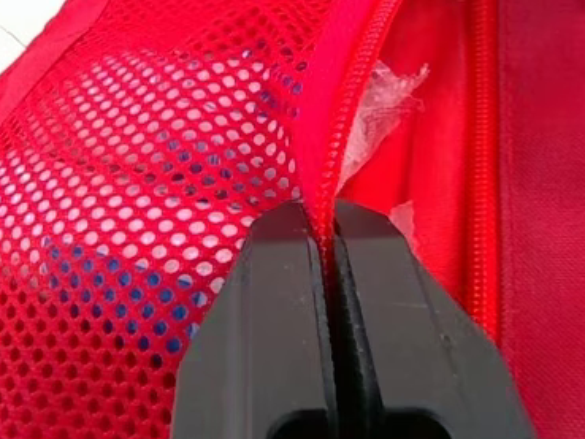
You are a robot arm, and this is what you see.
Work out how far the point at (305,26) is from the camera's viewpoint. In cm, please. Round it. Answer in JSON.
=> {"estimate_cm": 13}
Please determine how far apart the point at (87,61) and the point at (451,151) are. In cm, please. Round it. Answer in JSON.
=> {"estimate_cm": 9}
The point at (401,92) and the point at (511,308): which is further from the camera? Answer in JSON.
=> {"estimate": "point at (401,92)"}
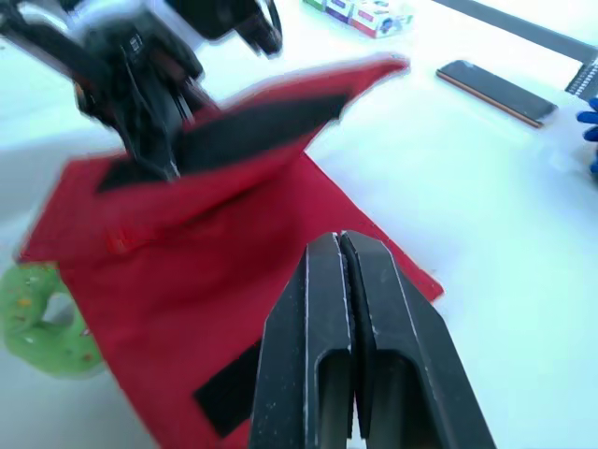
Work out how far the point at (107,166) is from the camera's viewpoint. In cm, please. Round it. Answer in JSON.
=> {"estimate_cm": 18}
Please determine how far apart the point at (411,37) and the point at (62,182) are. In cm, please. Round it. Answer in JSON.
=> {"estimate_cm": 56}
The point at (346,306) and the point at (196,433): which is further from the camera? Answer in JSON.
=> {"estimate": "point at (196,433)"}
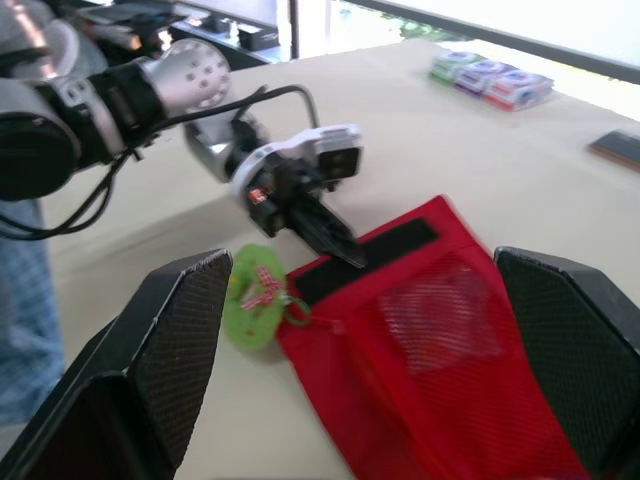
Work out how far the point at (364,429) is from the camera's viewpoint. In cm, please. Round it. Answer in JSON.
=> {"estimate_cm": 24}
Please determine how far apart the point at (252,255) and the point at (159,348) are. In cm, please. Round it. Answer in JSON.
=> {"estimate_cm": 23}
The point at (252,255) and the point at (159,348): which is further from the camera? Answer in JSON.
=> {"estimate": "point at (252,255)"}
